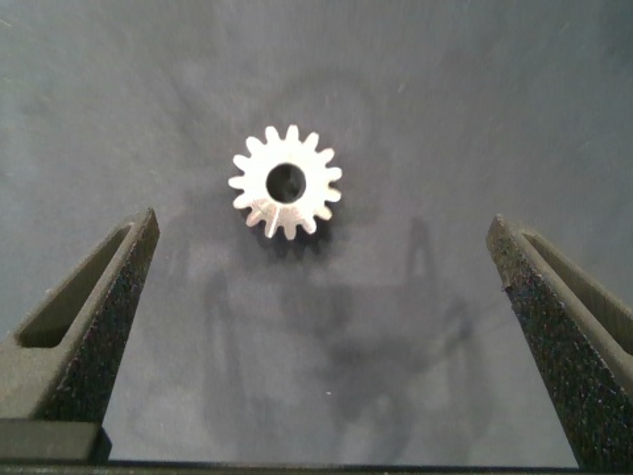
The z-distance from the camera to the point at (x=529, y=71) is 196 mm.
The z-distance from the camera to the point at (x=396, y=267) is 197 mm.
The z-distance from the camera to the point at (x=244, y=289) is 188 mm.
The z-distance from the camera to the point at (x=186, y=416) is 192 mm.
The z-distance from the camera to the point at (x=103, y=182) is 172 mm.
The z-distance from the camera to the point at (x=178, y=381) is 189 mm.
